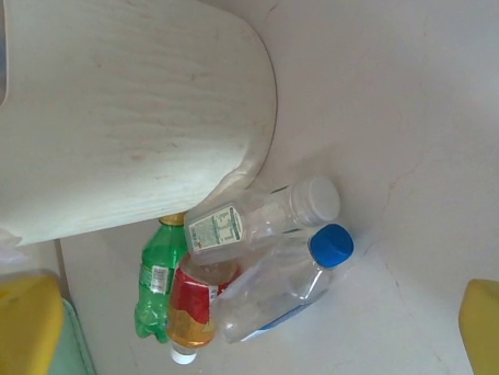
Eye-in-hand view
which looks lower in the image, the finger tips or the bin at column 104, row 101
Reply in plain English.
In the image, the finger tips appear lower than the bin at column 104, row 101.
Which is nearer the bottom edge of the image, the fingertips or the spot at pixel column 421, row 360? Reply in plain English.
The spot at pixel column 421, row 360 is nearer the bottom of the image than the fingertips.
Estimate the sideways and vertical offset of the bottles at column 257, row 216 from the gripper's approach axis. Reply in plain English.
The gripper should go 1 mm to the left and 148 mm down.
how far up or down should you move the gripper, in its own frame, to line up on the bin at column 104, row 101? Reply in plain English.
In the end effector's frame, the vertical correction needed to align with the bin at column 104, row 101 is 31 mm down.
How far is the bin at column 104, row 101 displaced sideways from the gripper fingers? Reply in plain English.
Maybe 104 mm to the left.
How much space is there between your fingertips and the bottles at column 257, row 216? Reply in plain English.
Something like 276 mm.
